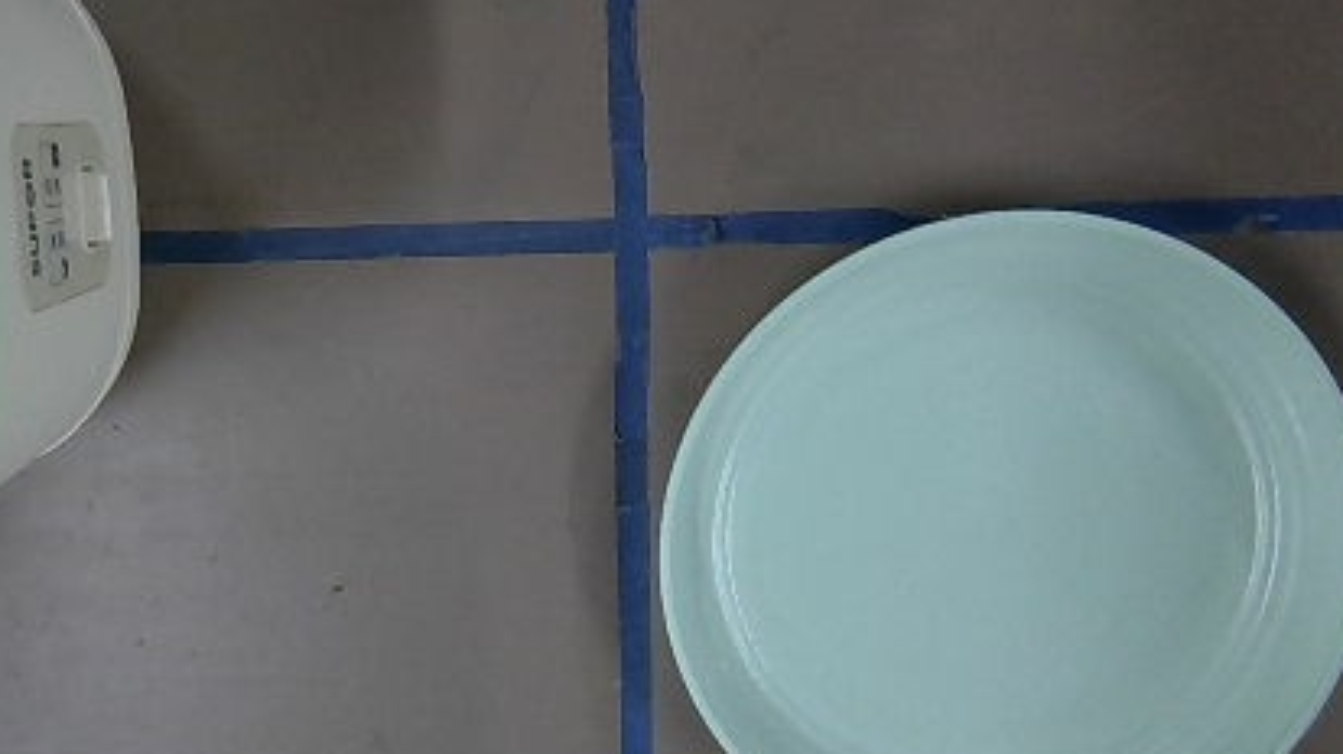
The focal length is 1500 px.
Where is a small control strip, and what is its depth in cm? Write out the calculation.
Pixel: (56, 157)
Edge pixels: (56, 125), (70, 297)
Apparent span = sqrt((70 - 56)**2 + (297 - 125)**2) = 173 px
Real span ~ 4.1 cm
Distance = focal length * real span / apparent span = 1500 * 4.1 / 173 = 35.5 cm
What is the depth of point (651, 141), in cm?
44.6
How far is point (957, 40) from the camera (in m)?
0.434
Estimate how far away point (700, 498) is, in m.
0.446
